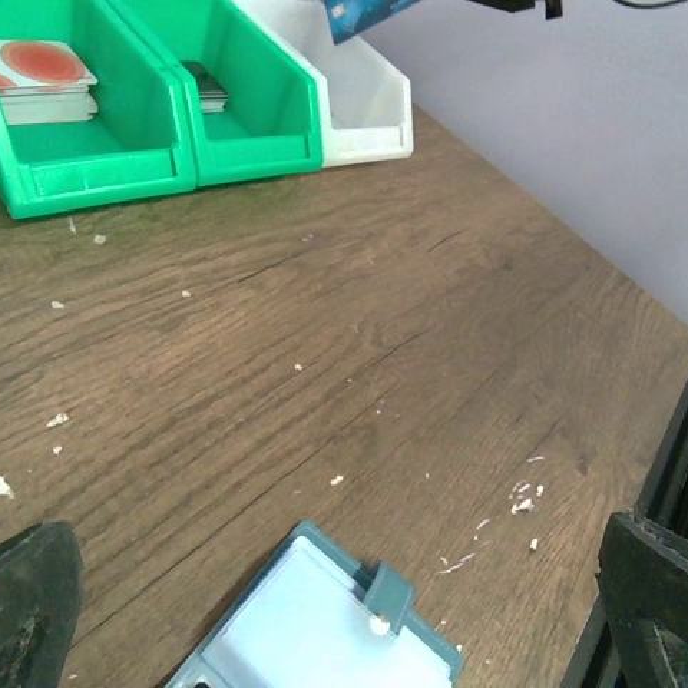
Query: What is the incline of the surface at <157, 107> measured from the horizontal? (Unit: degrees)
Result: 88
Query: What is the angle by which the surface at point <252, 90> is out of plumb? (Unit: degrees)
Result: 6
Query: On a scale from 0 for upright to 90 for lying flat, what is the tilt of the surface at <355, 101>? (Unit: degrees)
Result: 7
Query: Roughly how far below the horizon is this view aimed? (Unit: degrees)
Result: 44
